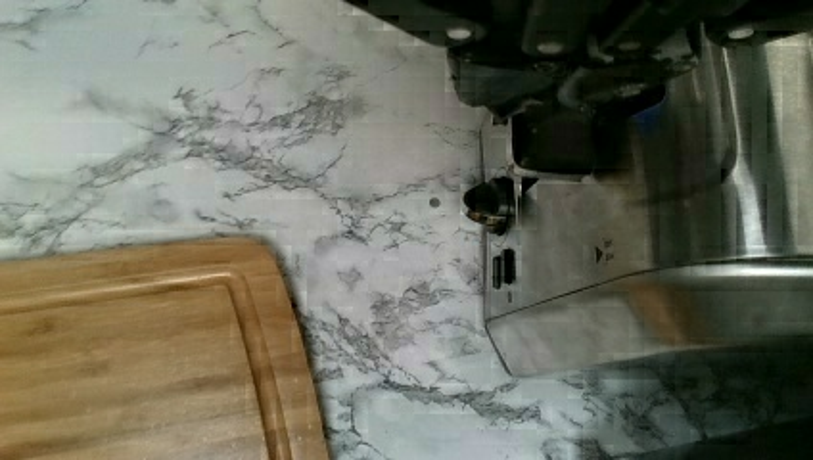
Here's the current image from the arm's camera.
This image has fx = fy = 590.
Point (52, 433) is 21 millimeters above the work surface.
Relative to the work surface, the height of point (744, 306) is 172 millimeters.
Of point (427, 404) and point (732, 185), point (427, 404) is lower.
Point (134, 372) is 20 millimeters above the work surface.
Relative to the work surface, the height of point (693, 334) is 160 millimeters.
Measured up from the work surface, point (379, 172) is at 0 millimeters.
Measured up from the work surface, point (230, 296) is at 20 millimeters.
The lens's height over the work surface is 315 millimeters.
